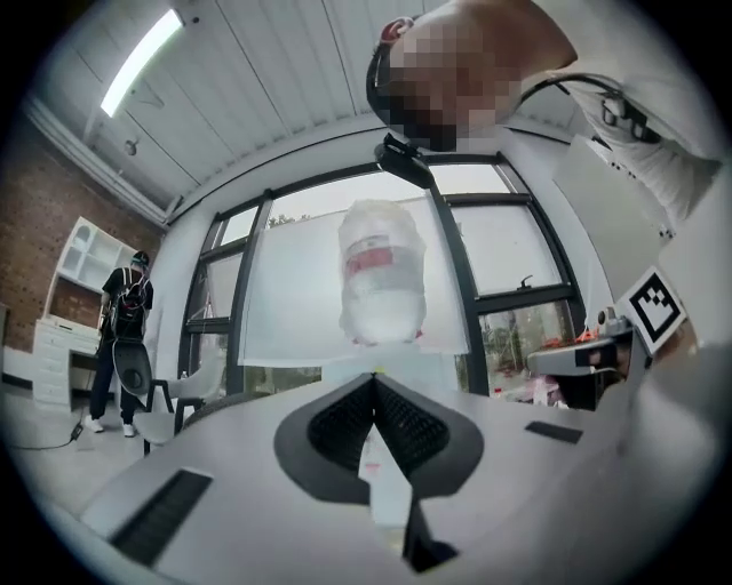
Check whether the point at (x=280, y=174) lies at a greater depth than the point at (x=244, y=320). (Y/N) Y
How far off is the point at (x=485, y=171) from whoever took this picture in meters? ~1.33 m
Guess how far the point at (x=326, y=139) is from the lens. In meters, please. ~1.31 m
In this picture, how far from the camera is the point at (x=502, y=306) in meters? ~0.90 m
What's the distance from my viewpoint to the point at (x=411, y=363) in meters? ~0.34 m
